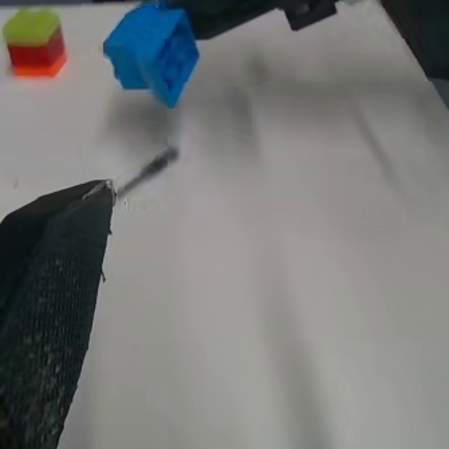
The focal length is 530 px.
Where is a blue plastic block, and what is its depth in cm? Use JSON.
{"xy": [153, 52], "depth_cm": 27.8}
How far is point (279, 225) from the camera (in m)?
0.270
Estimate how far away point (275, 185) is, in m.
0.293
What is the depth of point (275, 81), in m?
0.378
